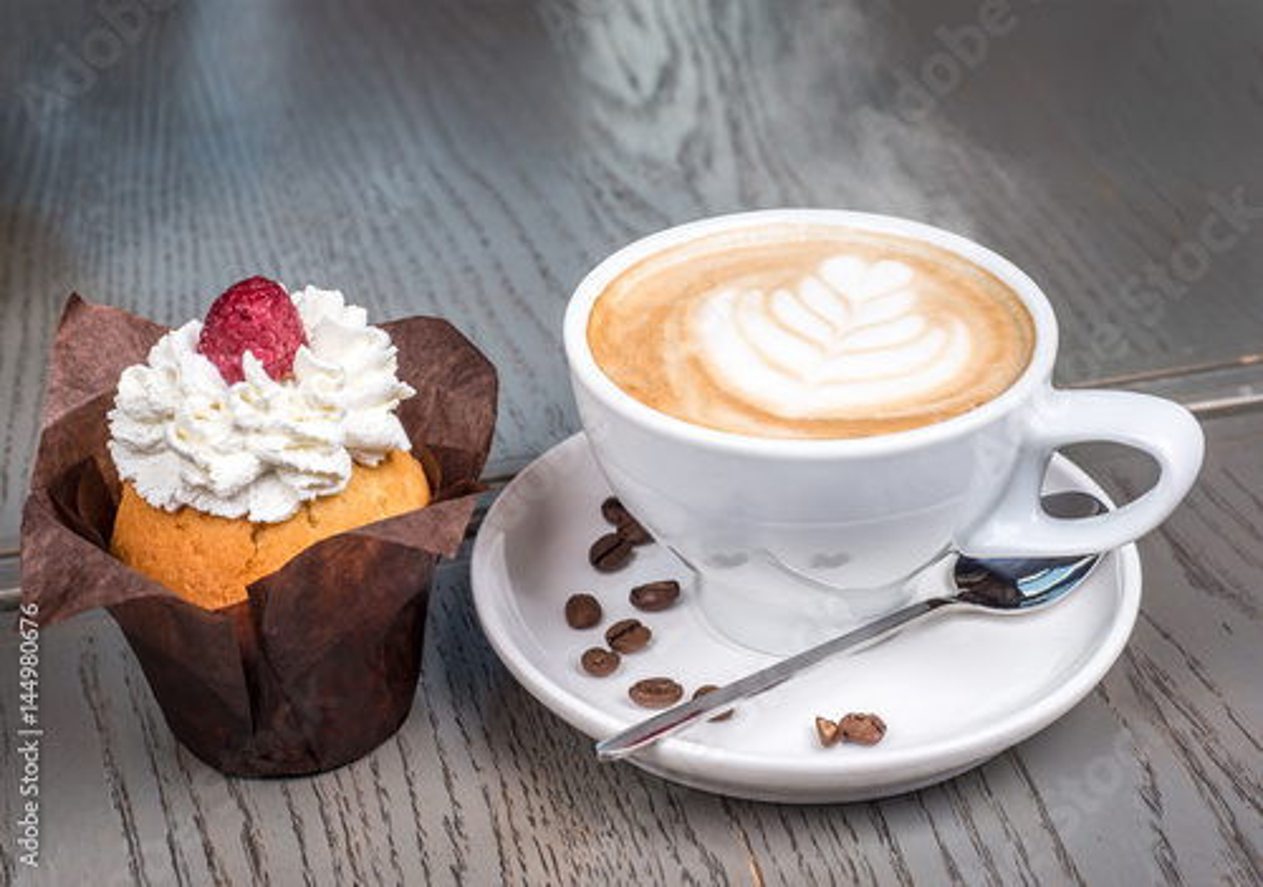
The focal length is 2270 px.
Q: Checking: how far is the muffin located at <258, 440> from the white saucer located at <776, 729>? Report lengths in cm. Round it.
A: Estimated: 13 cm.
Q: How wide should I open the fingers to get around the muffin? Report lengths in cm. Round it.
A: Roughly 8 cm.
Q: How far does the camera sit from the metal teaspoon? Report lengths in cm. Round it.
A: About 53 cm from the camera.
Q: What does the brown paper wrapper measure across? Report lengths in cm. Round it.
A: Around 10 cm, I'd say.
